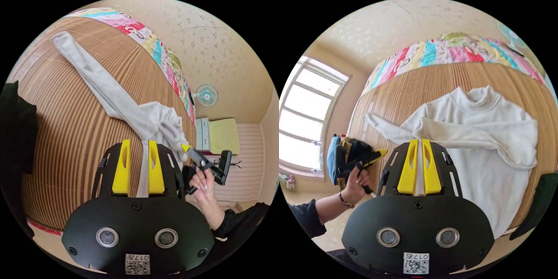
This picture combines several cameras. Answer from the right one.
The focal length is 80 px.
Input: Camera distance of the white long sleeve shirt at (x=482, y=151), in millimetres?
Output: About 232mm
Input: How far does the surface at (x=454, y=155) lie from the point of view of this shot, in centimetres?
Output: About 27.8cm
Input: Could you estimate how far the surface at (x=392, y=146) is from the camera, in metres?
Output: About 0.425m
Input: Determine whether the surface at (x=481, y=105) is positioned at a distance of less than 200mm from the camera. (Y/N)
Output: N
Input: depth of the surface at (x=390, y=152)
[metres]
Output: About 0.421m
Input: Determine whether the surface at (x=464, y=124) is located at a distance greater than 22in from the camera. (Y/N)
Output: N
